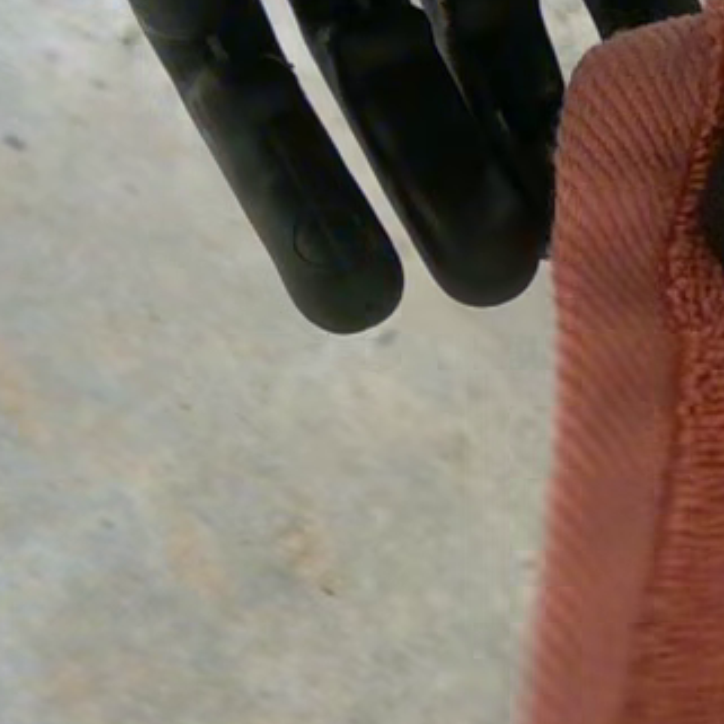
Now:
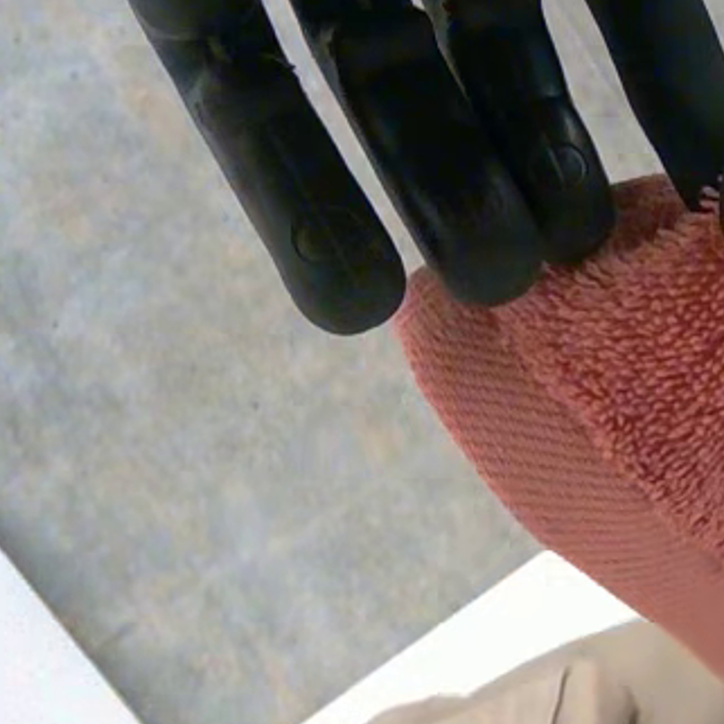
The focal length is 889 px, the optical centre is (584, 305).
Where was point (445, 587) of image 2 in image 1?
out of view
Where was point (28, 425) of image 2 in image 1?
out of view
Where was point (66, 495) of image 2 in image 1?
out of view
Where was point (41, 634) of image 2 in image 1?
out of view
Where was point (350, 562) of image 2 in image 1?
out of view
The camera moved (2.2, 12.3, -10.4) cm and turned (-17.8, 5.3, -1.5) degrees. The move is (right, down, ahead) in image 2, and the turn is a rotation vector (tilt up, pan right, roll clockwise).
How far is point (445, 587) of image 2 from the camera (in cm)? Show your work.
Same point in image 1: out of view, so can't triangulate
Estimated depth ≈ 68.3 cm
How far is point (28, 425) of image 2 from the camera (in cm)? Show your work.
Same point in image 1: out of view, so can't triangulate
Estimated depth ≈ 63.0 cm
